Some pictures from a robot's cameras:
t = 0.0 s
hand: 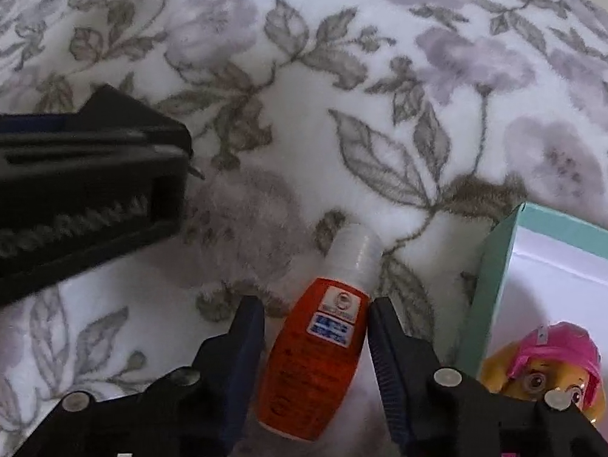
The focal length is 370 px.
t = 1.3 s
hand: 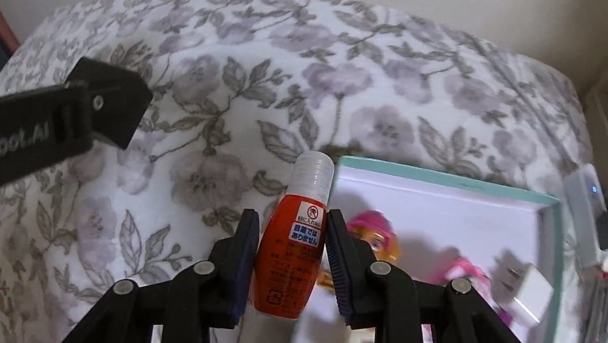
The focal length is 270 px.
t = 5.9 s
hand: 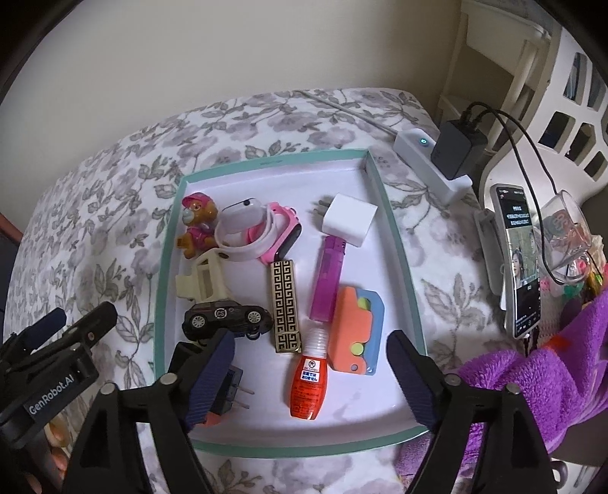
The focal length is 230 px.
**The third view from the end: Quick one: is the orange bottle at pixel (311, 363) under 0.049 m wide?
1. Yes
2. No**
1. Yes

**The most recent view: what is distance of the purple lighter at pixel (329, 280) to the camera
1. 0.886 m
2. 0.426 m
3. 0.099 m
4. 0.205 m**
4. 0.205 m

